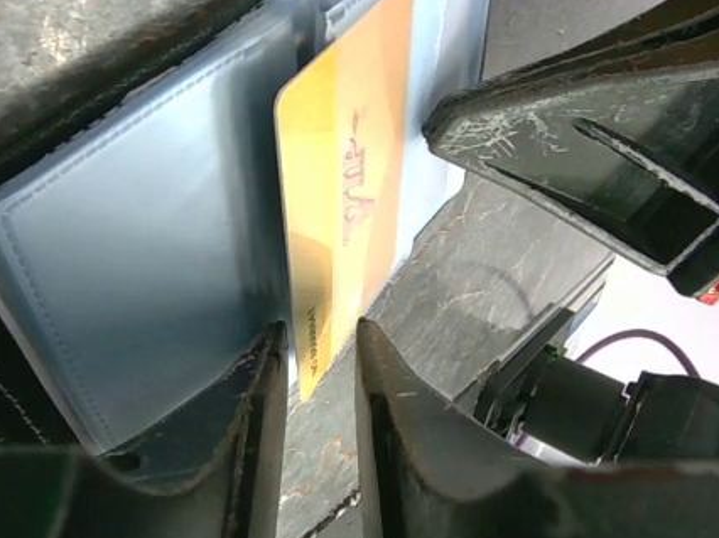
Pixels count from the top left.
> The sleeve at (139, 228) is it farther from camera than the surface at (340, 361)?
No
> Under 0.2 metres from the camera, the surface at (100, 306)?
Yes
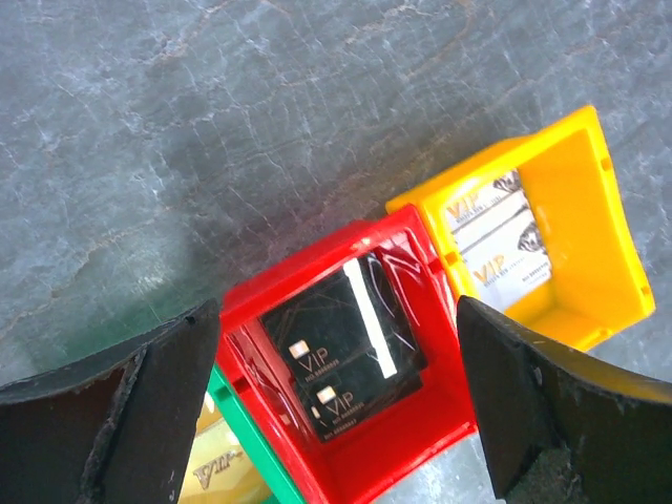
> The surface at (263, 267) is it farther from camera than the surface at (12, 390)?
Yes
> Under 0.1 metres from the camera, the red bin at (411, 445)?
No
